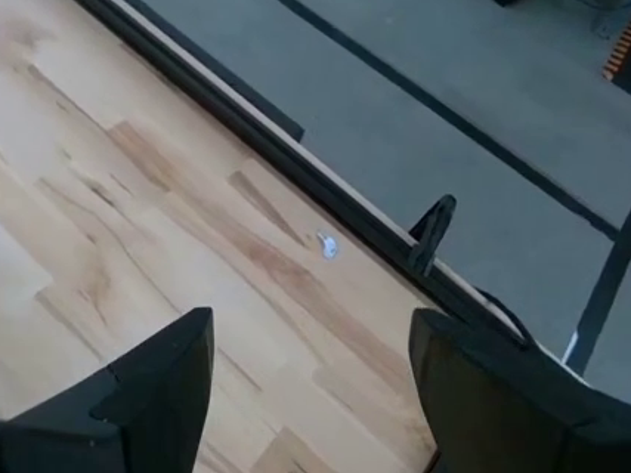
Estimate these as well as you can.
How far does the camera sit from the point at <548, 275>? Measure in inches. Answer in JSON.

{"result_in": 61.0}

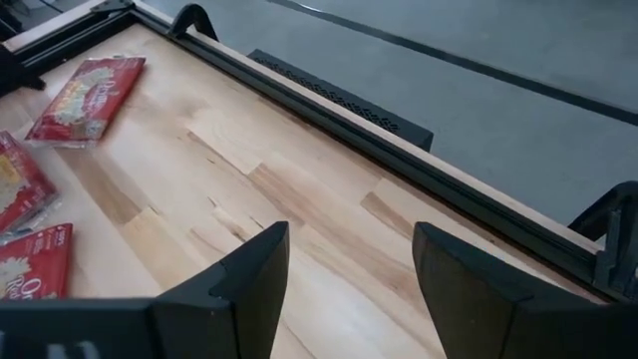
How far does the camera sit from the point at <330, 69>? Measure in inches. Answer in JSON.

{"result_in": 68.2}

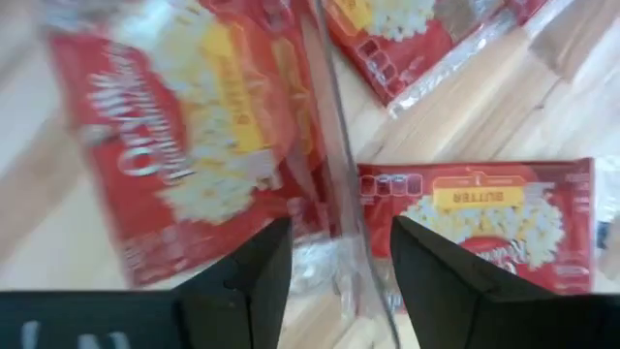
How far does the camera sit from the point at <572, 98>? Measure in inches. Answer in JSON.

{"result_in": 8.7}

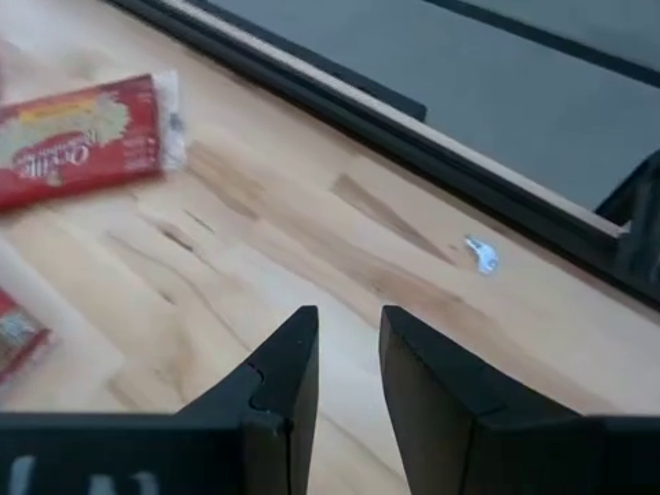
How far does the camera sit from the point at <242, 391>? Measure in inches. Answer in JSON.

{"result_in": 2.5}

